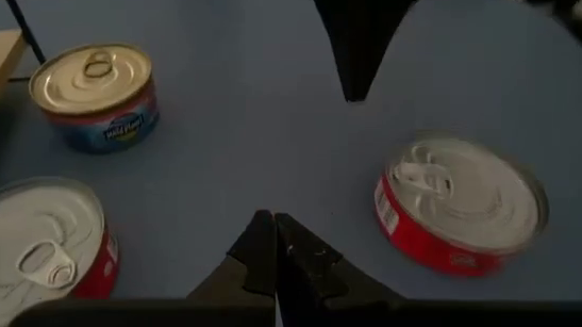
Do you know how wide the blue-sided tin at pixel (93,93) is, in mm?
Approximately 75 mm.
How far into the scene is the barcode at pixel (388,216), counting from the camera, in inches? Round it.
The camera is 8 in from the barcode at pixel (388,216).
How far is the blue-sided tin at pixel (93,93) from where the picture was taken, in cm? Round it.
Roughly 24 cm from the viewpoint.
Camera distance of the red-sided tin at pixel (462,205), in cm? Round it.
Somewhere near 19 cm.
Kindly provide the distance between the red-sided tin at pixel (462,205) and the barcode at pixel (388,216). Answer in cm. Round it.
Straight line: 4 cm.
